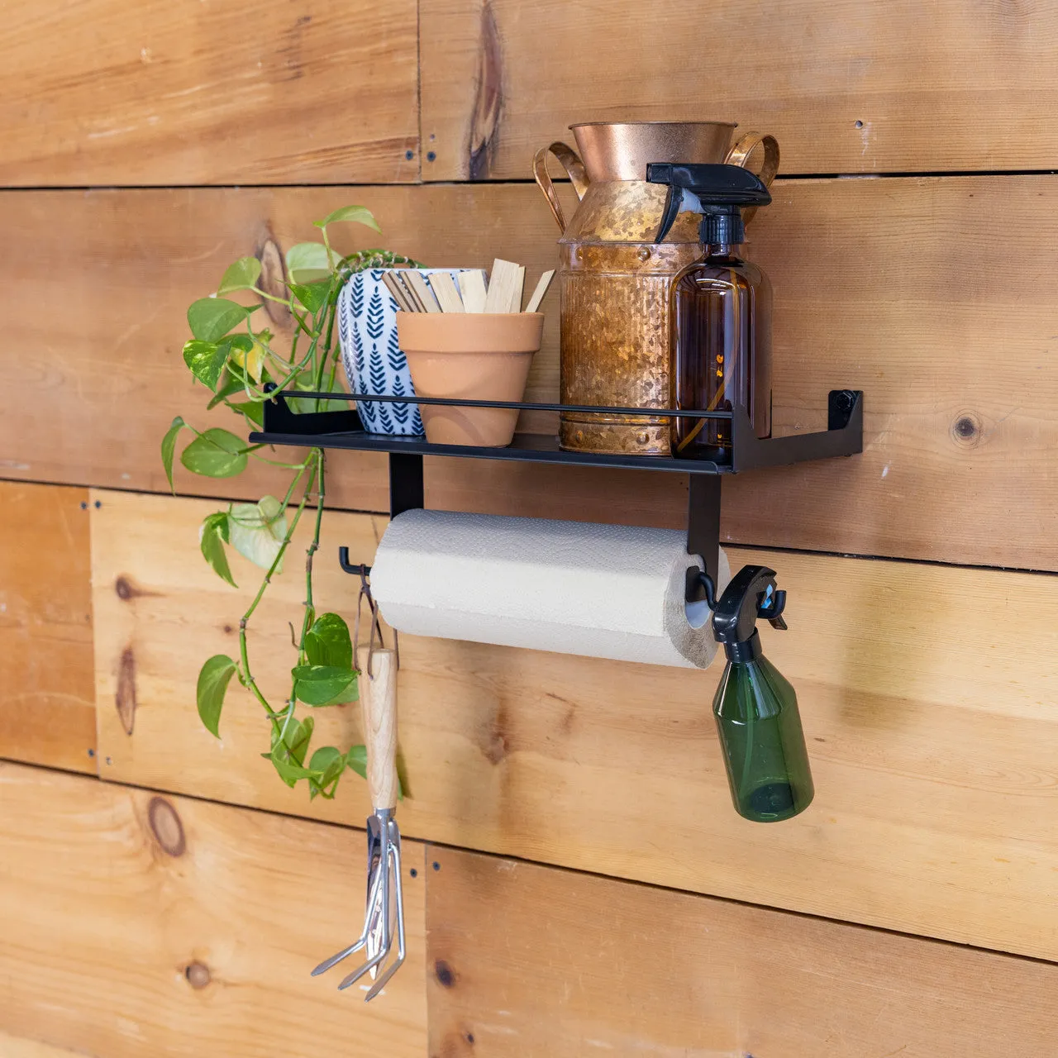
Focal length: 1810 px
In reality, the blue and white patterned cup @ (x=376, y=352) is 0.12 meters wide.
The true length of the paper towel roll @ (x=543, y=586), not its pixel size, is 0.25 meters.
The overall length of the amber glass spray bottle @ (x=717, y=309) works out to 0.21 meters.
